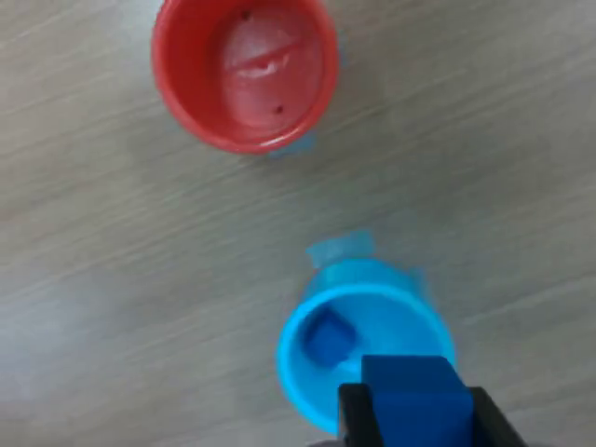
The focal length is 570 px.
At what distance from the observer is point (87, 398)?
43.6cm

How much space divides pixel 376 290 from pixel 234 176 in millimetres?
128

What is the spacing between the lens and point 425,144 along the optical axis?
0.364 metres

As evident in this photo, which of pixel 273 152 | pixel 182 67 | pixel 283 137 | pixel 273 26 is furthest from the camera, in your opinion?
pixel 273 152

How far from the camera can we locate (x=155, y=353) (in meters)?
0.420

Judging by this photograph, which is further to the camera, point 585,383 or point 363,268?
point 585,383

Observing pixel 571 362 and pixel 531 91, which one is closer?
pixel 531 91

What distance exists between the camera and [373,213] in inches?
14.89

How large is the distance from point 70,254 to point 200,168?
4.55 inches

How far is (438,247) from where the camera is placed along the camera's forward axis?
38.0 cm

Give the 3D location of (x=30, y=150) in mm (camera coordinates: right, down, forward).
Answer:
(-181, -51, 390)

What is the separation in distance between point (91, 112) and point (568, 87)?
301 millimetres

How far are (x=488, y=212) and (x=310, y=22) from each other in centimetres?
16.5

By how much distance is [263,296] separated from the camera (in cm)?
40.1

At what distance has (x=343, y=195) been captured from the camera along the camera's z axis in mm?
377

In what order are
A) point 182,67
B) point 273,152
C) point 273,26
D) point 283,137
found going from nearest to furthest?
point 283,137 → point 182,67 → point 273,26 → point 273,152

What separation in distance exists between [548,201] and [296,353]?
187mm

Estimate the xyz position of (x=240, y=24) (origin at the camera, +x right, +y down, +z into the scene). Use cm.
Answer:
(-3.4, -12.2, 34.9)

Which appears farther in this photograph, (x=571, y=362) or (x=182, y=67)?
(x=571, y=362)

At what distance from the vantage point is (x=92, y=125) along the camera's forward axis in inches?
15.00

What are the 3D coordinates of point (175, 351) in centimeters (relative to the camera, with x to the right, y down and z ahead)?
(-8.9, 9.3, 41.8)

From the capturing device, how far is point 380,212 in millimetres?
378

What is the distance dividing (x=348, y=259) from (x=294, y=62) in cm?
13.3
